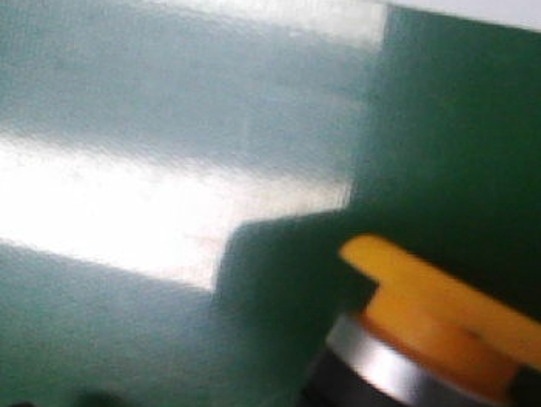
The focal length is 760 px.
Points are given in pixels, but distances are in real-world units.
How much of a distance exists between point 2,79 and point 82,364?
0.187ft

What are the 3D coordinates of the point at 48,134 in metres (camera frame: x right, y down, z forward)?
(-0.043, -0.013, 0.147)

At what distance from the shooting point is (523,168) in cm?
13.8

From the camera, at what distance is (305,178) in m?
0.142

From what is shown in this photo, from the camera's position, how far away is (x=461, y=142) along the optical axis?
0.140 metres

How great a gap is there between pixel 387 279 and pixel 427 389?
0.061ft

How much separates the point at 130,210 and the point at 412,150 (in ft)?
0.177

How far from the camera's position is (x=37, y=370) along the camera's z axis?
0.466 feet

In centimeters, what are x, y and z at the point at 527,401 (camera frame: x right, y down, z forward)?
(3.9, 3.0, 11.5)

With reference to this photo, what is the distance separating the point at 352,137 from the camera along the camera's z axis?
0.465ft

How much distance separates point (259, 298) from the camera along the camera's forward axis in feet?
0.459

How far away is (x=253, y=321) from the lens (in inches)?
5.50

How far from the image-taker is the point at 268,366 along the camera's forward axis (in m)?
0.139

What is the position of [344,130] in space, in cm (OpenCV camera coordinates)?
(1.4, -1.4, 14.2)

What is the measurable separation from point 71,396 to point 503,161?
91 mm

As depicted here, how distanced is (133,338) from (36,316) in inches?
0.75

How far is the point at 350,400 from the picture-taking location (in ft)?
0.344

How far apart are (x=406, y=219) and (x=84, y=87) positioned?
0.217 ft
